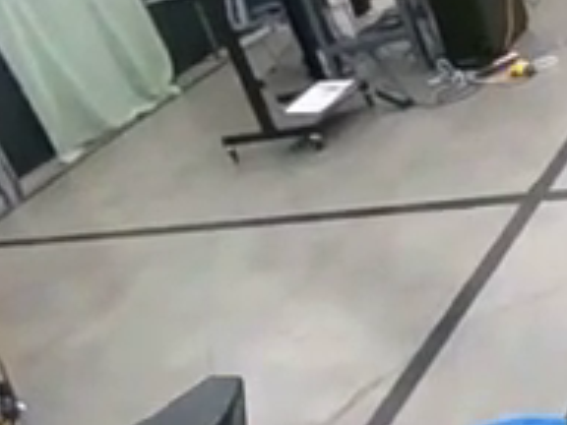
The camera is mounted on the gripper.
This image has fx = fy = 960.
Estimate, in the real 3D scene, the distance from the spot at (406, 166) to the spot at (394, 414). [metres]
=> 1.64 m.
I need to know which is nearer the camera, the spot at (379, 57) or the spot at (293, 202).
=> The spot at (293, 202).
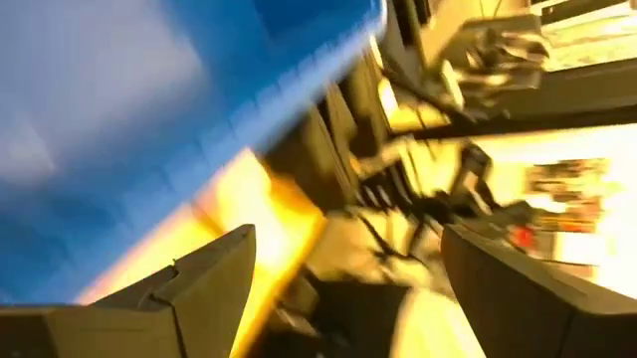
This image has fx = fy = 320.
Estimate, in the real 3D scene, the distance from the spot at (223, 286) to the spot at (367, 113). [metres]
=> 0.55 m.
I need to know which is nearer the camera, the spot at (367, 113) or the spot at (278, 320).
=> The spot at (278, 320).
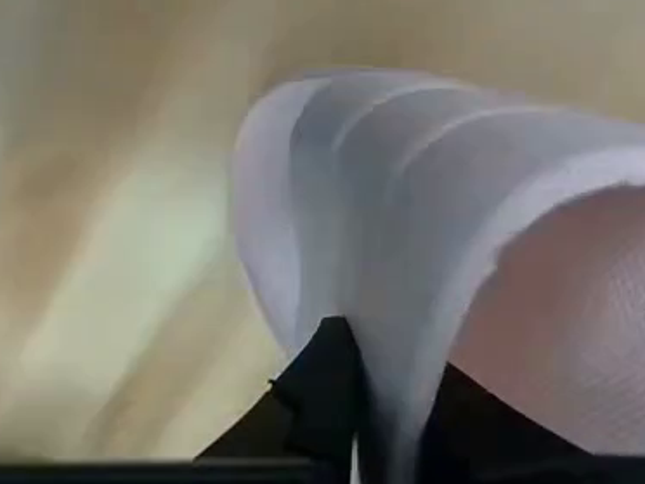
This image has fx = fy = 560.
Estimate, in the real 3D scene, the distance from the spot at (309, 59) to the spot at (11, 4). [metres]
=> 0.10 m.
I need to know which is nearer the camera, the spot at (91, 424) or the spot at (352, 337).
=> The spot at (352, 337).
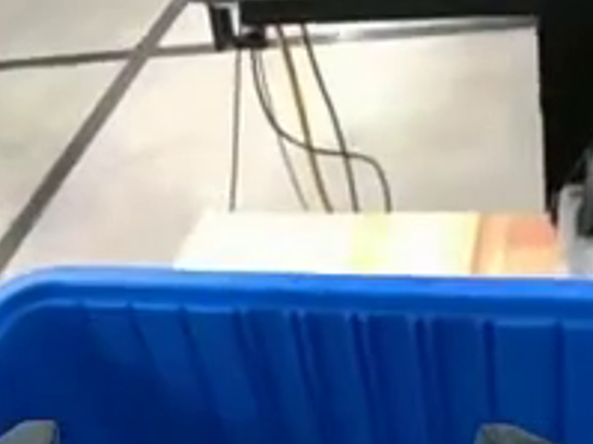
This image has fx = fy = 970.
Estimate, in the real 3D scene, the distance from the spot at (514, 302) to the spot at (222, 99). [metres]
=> 2.46 m.
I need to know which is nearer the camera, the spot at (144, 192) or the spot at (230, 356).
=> The spot at (230, 356).
